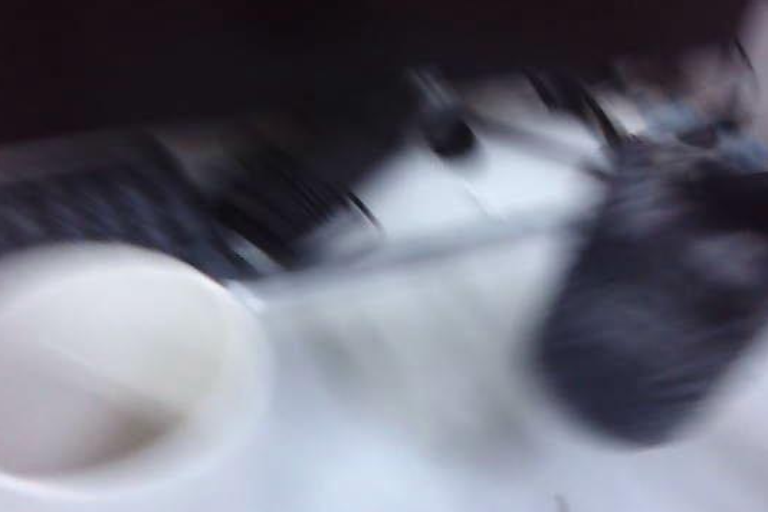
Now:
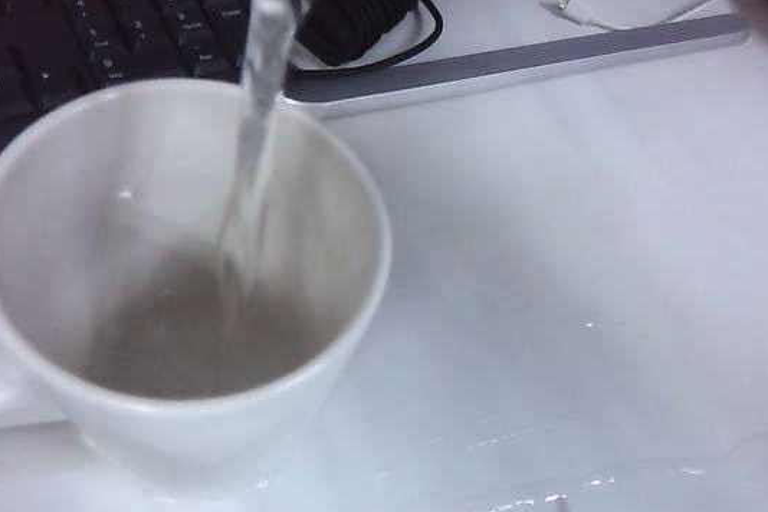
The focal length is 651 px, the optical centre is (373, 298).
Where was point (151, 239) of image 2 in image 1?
[80, 386]
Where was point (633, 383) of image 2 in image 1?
[562, 510]
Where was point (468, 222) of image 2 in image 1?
[397, 374]
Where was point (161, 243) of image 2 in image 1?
[90, 390]
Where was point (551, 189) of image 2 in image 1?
[474, 341]
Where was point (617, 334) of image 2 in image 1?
[543, 464]
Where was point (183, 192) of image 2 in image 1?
[103, 341]
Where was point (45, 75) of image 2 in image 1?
hidden
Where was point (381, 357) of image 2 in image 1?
[312, 499]
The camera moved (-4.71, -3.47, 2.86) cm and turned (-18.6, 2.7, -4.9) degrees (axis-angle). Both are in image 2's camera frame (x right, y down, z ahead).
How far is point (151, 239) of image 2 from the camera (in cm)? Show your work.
Same point in image 1: (80, 386)
Lens distortion: small
With the camera's turn undone = (80, 386) rotated by (18.6, -2.7, 4.9) degrees = (40, 144)
Parallax in x = 40 - 151 = -111 px
Pixels from centre = 40 - 373 = -333 px
Depth = (focal length × move right - pixels from centre × move ahead) / parallax = (651 × (-4.71) - (-333) × 2.86) / (-111) = (-3066.21 - (-952.38)) / (-111) = -2113.83 / (-111) = 19.0 cm
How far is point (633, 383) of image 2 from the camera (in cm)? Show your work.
Same point in image 1: (562, 510)
Lens distortion: small
With the camera's turn undone = (562, 510) rotated by (18.6, -2.7, 4.9) degrees = (511, 304)
Parallax in x = 511 - 633 = -122 px
Pixels from centre = 511 - 373 = 138 px
Depth = (focal length × move right - pixels from centre × move ahead) / parallax = (651 × (-4.71) - 138 × 2.86) / (-122) = (-3066.21 - 394.68) / (-122) = -3460.89 / (-122) = 28.4 cm
